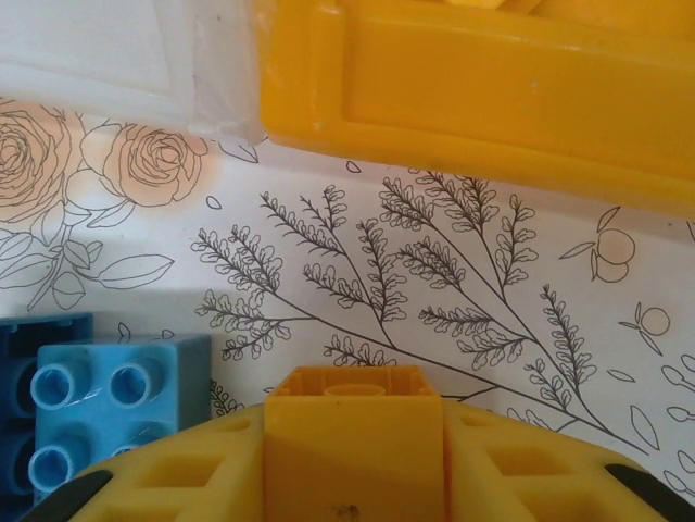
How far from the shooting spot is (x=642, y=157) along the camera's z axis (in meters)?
0.07

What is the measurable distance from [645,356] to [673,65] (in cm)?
7.0

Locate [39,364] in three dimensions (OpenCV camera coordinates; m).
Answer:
(-0.066, 0.022, 0.089)

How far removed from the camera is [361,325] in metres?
0.11

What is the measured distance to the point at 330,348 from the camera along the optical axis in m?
0.11

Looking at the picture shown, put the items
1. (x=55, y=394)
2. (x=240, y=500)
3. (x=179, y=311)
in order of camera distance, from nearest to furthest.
(x=240, y=500)
(x=55, y=394)
(x=179, y=311)

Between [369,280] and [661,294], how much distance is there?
7.2 cm

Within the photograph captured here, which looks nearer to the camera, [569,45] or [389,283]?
[569,45]

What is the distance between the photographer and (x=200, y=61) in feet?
0.23

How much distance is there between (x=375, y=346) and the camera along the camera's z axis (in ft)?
0.35

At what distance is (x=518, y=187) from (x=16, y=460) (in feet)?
0.42

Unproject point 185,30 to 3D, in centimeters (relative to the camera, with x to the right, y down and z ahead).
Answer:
(-2.7, -3.8, 6.9)

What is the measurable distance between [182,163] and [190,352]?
5.0 cm

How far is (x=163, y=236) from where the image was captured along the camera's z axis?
0.364 ft

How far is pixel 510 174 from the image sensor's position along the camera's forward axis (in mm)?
79

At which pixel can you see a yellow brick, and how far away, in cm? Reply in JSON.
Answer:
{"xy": [353, 418], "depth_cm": 7.2}

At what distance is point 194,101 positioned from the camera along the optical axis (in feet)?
0.25

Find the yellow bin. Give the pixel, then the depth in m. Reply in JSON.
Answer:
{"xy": [489, 88], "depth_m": 0.069}

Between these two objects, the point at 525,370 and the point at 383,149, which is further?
the point at 525,370
